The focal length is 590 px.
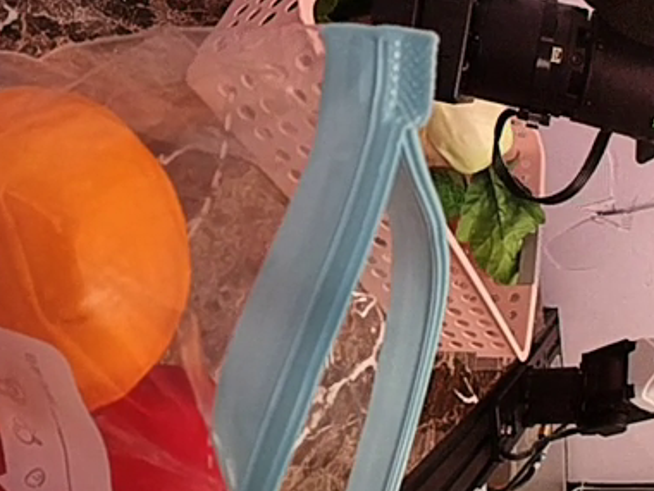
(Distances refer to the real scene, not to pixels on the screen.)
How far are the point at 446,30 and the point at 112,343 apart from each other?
193mm

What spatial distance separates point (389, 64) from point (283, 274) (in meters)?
0.03

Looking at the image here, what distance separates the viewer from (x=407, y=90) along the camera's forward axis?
0.08 m

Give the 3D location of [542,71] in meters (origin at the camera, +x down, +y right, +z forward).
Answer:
(-0.076, 0.099, 0.248)

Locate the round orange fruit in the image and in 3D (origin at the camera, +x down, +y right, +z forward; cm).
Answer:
(18, 243), at (0.0, -5.5, 9.5)

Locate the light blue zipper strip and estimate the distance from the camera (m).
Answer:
[336, 304], 0.076 m

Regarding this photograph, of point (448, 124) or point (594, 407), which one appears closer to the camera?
point (448, 124)

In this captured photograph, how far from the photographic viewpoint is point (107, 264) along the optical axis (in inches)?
4.00

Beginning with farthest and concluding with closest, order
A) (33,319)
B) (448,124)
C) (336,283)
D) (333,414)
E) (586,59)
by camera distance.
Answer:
(448,124) > (333,414) > (586,59) > (33,319) > (336,283)

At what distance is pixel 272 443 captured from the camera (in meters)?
0.08

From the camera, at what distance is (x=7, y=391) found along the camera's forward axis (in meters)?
0.11

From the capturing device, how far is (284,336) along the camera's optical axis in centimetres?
7.7

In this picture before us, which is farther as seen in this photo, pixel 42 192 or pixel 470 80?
pixel 470 80

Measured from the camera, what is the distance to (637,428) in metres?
0.75

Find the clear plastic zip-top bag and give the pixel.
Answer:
(95,71)

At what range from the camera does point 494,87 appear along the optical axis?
262 millimetres

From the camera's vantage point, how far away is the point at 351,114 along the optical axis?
77mm

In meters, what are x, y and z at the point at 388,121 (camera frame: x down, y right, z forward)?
(-0.016, 0.008, 0.076)

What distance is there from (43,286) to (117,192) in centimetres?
2.3

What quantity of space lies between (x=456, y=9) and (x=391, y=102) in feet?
0.60
